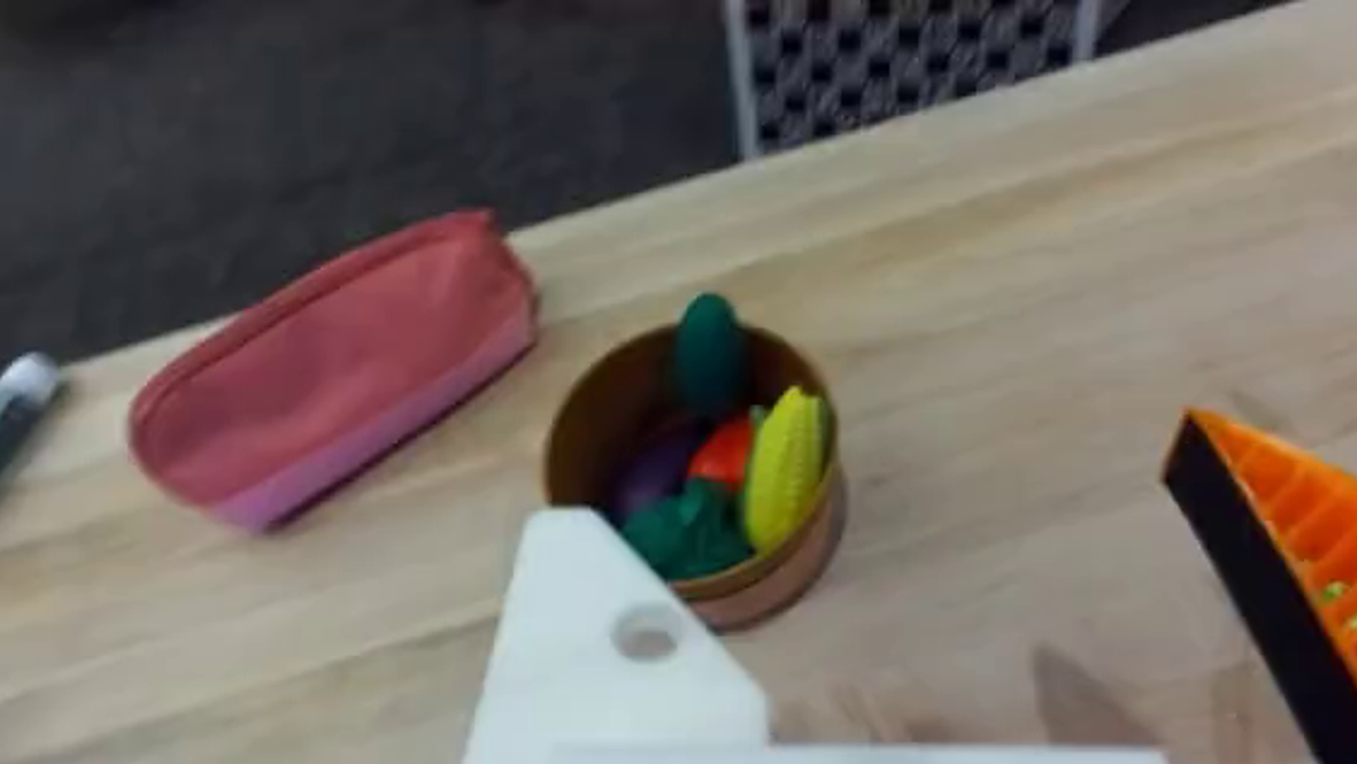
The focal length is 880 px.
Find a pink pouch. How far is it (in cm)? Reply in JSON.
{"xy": [331, 362], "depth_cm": 51.1}
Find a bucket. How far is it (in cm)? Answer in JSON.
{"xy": [692, 492], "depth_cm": 44.0}
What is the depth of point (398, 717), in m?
0.472
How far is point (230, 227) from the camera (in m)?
2.127
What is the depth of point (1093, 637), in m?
0.450
